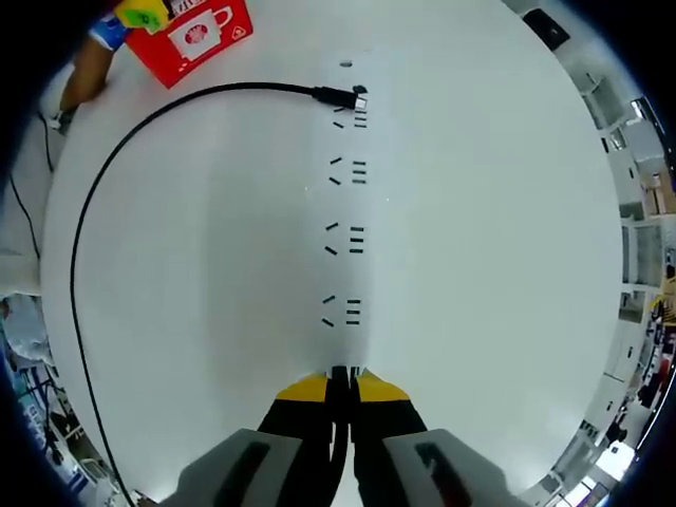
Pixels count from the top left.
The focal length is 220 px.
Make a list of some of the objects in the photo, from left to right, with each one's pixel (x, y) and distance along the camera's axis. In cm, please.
- yellow object: [313, 389]; 8.9 cm
- yellow object: [372, 389]; 8.4 cm

